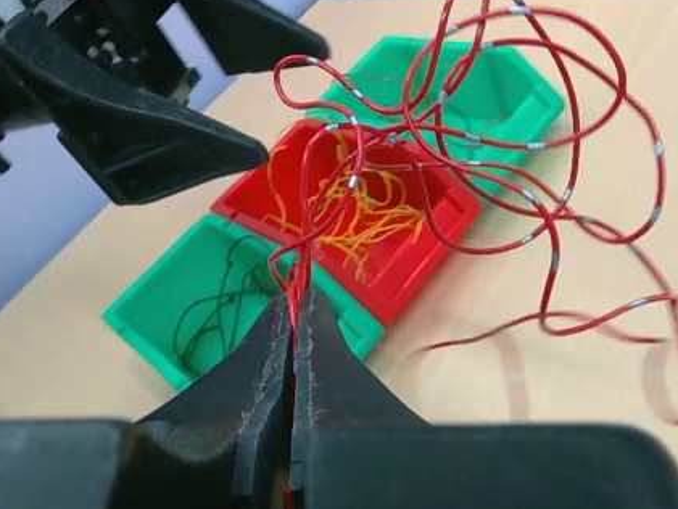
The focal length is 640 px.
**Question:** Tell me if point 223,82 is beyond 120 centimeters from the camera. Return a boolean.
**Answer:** false

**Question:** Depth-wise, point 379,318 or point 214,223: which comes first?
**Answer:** point 379,318

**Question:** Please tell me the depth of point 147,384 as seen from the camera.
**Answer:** around 53.2 centimeters

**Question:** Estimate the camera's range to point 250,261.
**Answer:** around 50.8 centimeters

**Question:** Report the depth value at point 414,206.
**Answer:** around 49.5 centimeters

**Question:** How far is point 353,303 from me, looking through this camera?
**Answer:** around 42.0 centimeters

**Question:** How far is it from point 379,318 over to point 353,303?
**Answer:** around 2.2 centimeters

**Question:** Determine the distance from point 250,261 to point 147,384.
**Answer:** around 13.8 centimeters

